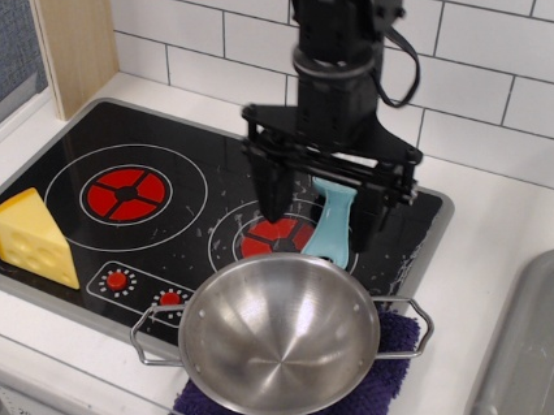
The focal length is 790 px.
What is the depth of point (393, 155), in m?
0.40
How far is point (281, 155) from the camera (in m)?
0.44
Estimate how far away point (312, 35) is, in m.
0.37
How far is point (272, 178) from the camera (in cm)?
43.9
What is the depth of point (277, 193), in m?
0.45
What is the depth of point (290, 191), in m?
0.47
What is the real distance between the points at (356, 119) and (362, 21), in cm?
5.6
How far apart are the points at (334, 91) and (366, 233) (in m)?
0.08
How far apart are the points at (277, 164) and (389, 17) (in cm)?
9.9
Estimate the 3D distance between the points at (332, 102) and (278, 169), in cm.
6.4
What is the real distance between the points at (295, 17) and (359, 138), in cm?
7.0
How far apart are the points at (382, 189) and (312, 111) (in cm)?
5.3
